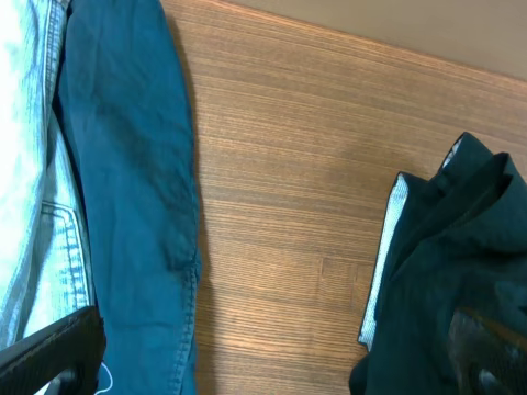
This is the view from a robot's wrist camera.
Distance from the claw tips to the dark blue garment near (126, 120) is estimated at 28.6 centimeters.
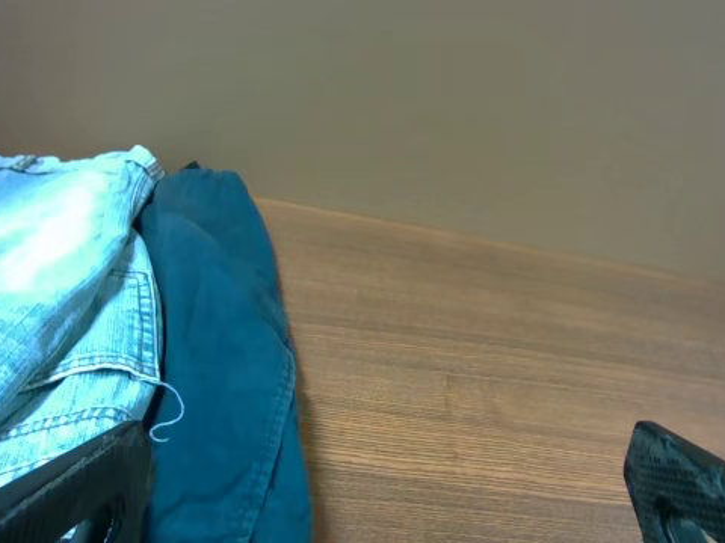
Distance from the claw tips to the dark blue garment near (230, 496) is estimated at 15.6 centimeters.
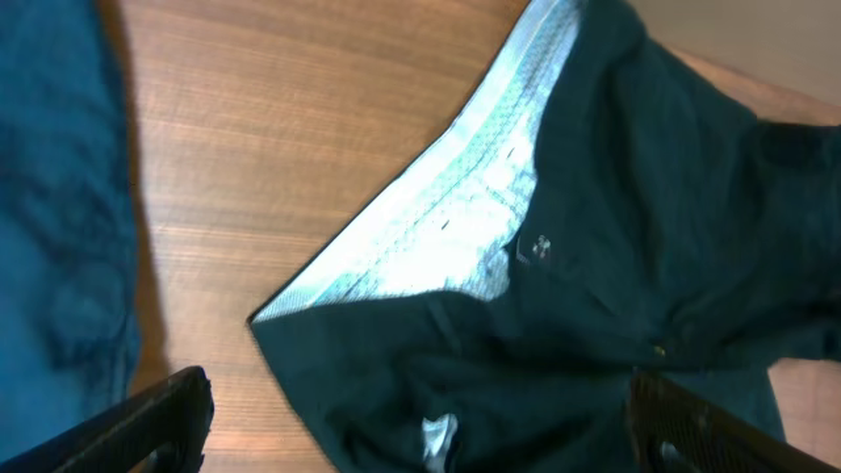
Distance from the claw tips to the dark blue garment near (68, 254) is estimated at 21.4 centimeters.
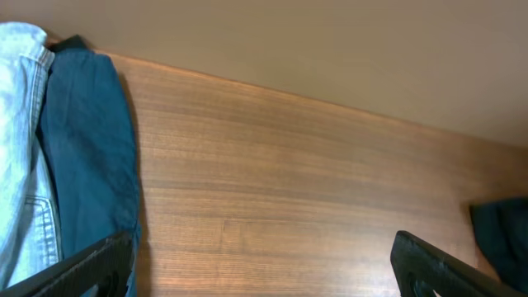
Distance from the claw tips to the dark blue garment near (87, 128) is estimated at 39.0 centimeters.
